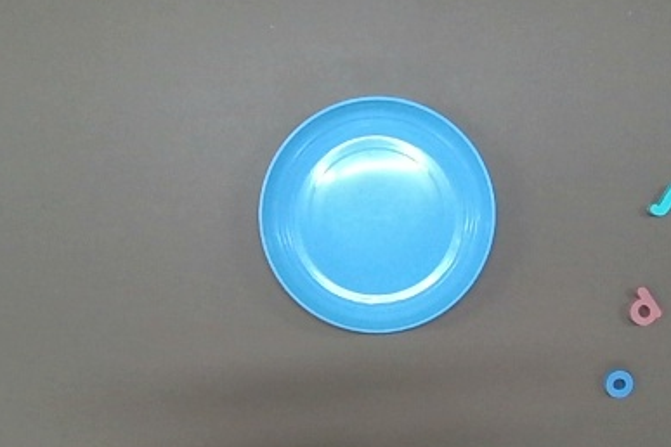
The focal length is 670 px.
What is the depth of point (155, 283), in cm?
59.2
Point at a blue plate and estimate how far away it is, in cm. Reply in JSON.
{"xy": [377, 198], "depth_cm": 58.2}
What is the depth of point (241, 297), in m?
0.594
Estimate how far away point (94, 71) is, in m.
0.574
